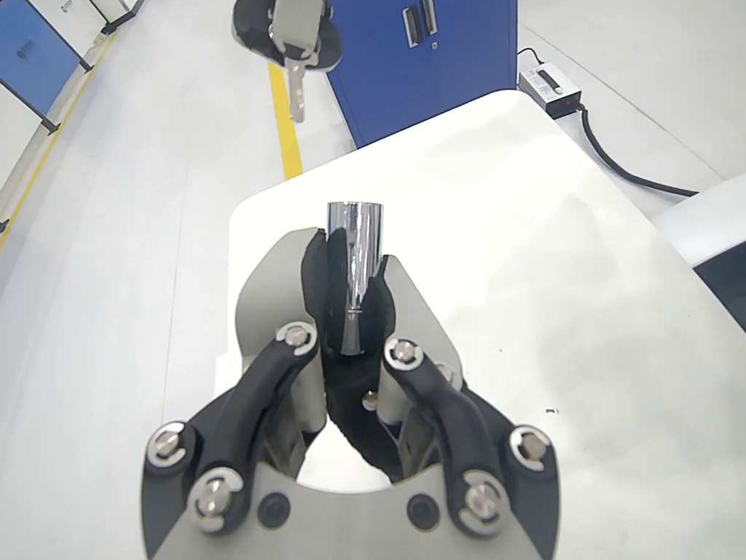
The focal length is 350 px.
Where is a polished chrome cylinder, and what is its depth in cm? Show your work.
Pixel: (355, 226)
Edges: (352, 354), (355, 202)
Size in pixels = √((355 - 352)² + (354 - 202)²) = 152 px
Physical size ≈ 5.0 cm
Depth = focal length · physical size / size in pixels = 350 · 5.0 / 152 = 11.5 cm
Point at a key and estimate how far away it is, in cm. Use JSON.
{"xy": [294, 68], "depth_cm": 17.7}
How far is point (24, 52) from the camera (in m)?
3.327
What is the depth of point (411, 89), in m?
1.158
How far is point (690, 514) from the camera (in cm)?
27.0
